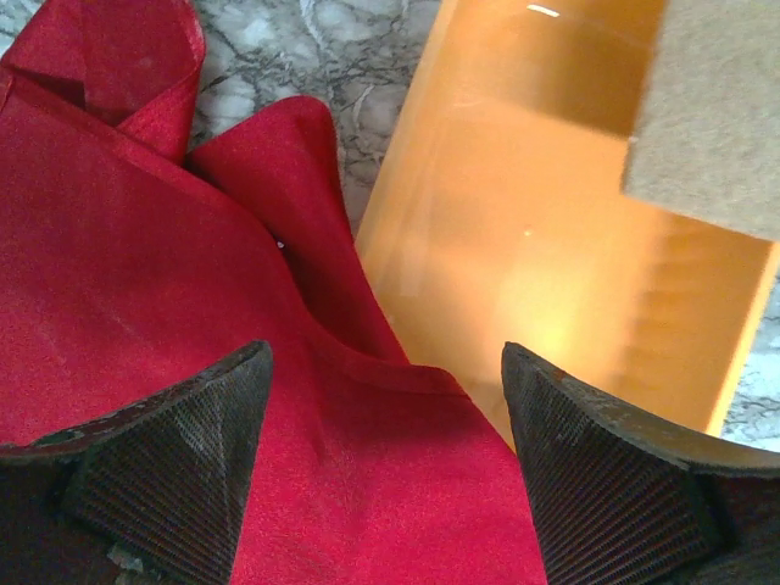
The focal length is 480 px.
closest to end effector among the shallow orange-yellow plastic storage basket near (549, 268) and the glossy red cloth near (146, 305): the glossy red cloth
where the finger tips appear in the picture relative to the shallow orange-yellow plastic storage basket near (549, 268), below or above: below
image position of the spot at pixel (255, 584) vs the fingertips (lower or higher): lower
